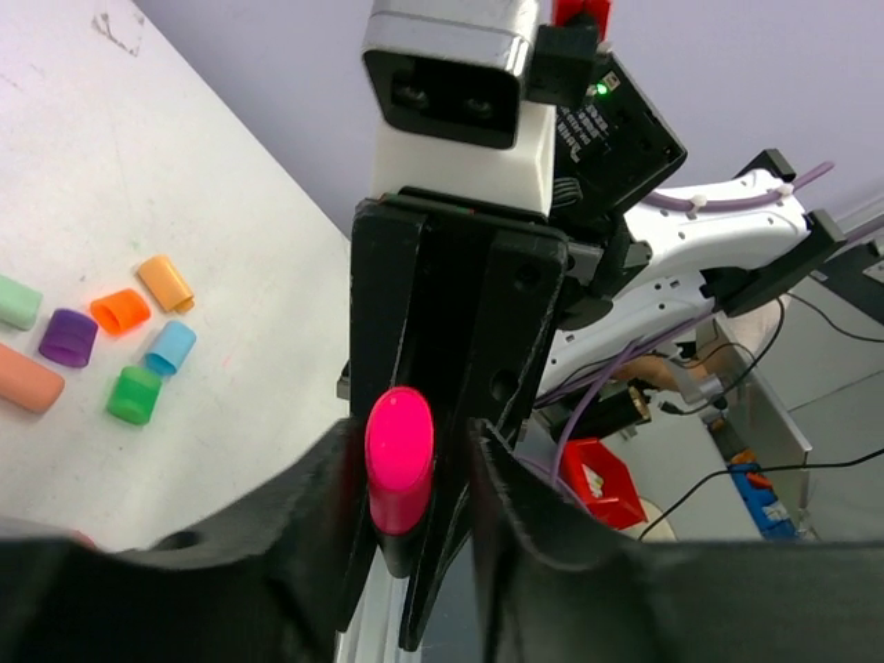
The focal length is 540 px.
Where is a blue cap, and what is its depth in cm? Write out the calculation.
Pixel: (176, 339)
Opposite edges: (155, 371), (185, 327)
Span in pixels = √((185 − 155)² + (371 − 327)²) = 53 px
Real span ≈ 4.0 cm
Depth = focal length × real span ÷ span in pixels = 540 × 4.0 ÷ 53 = 40.8 cm
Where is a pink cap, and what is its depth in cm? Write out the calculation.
Pixel: (401, 421)
Opposite edges: (366, 461), (431, 461)
Span in pixels = 431 − 366 = 65 px
Real span ≈ 1.4 cm
Depth = focal length × real span ÷ span in pixels = 540 × 1.4 ÷ 65 = 11.6 cm
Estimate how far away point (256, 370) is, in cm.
46.4
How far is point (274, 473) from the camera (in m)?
0.423
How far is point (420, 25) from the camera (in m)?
0.131
